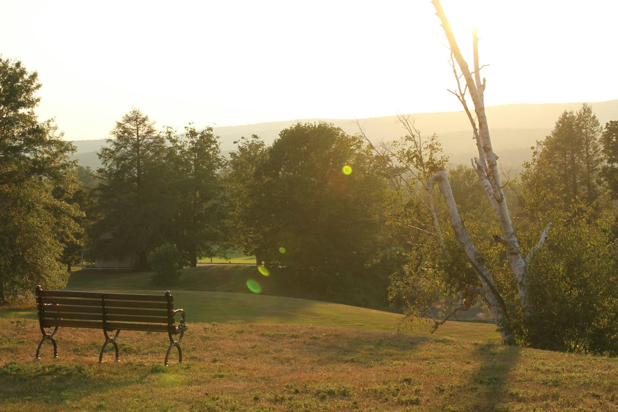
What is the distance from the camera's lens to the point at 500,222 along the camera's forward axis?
51.4 ft

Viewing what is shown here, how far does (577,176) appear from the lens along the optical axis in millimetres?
53188

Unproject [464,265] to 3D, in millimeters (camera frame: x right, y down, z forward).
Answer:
(4710, 1784, 16312)

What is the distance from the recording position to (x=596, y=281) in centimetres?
1351

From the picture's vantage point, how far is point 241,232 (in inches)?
1971

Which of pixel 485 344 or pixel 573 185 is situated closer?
pixel 485 344

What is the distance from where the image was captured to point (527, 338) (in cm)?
1375

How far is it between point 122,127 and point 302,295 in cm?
2796

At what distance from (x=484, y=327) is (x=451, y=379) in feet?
54.4

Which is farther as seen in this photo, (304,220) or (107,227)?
(107,227)

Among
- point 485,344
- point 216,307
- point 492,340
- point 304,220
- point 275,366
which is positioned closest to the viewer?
point 275,366

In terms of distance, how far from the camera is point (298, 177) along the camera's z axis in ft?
145

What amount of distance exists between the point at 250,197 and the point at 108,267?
89.2 feet

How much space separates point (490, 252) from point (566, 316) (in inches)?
134

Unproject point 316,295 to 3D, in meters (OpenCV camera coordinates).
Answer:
(0.65, 7.49, 45.03)

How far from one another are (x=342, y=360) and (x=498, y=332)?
41.7 ft

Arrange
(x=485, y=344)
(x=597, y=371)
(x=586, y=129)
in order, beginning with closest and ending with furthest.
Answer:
(x=597, y=371)
(x=485, y=344)
(x=586, y=129)

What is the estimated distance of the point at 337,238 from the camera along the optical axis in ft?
148

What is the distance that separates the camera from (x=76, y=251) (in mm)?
60750

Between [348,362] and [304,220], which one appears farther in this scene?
[304,220]

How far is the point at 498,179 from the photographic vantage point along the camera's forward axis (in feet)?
50.3

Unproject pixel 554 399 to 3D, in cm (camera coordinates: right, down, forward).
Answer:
(325, 255, 713)

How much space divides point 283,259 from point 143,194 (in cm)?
1910
